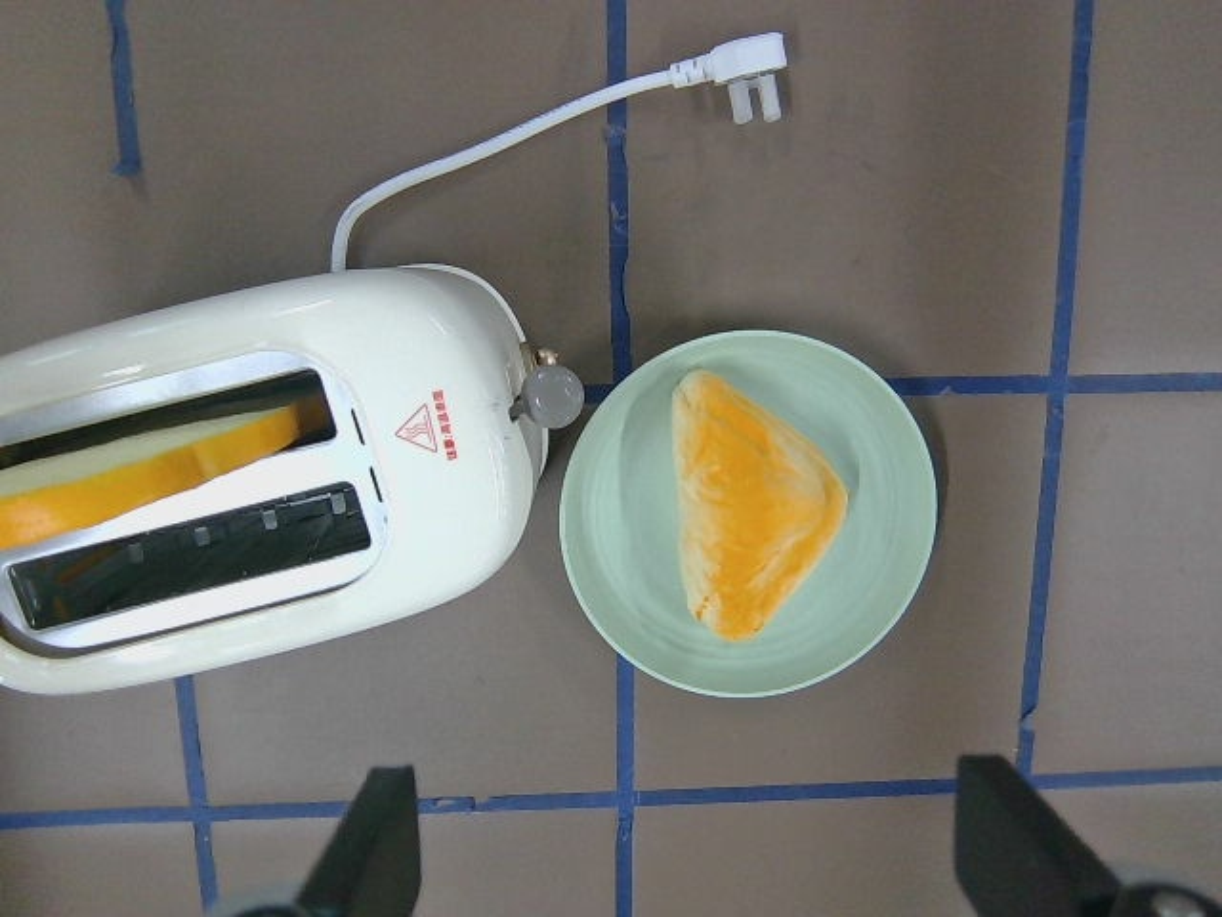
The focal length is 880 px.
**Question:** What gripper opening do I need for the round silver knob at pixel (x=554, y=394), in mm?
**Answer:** Close to 24 millimeters.

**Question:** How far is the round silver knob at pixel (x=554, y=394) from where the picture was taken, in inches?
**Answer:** Looks like 13.0 inches.

